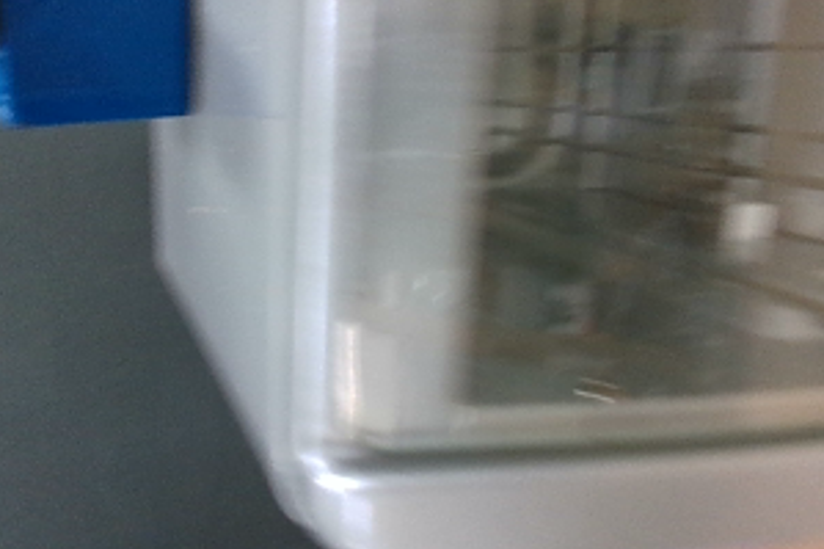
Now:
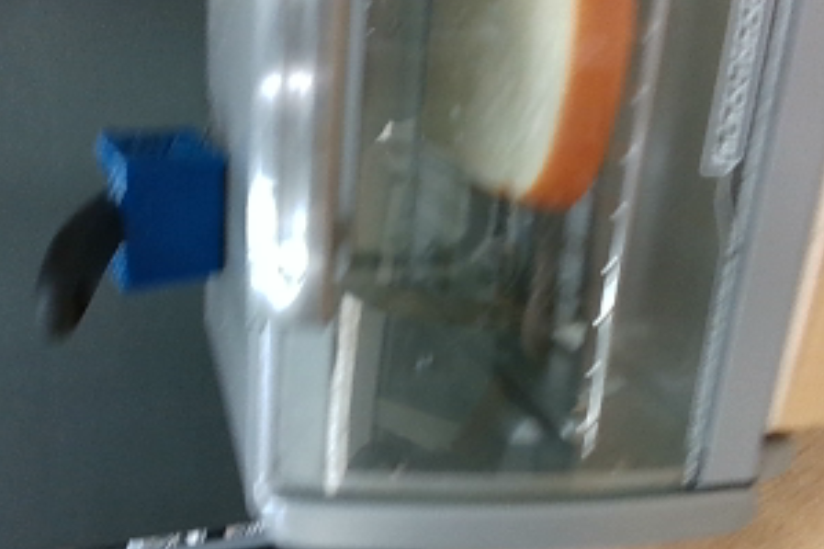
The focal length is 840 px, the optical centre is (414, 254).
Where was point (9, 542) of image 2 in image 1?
out of view
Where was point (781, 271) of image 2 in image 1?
out of view
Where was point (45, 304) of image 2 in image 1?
out of view
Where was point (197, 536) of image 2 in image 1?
out of view
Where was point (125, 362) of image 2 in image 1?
[52, 382]
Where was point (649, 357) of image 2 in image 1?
out of view
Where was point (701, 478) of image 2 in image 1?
out of view
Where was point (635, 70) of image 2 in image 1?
out of view
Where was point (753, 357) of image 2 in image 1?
out of view
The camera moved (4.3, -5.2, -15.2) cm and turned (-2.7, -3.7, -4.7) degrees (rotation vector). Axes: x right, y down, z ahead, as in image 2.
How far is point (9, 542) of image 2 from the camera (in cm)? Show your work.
Match in image 1: out of view, so can't triangulate
Depth ≈ 75.7 cm
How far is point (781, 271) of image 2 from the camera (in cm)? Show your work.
Match in image 1: out of view, so can't triangulate
Depth ≈ 28.7 cm
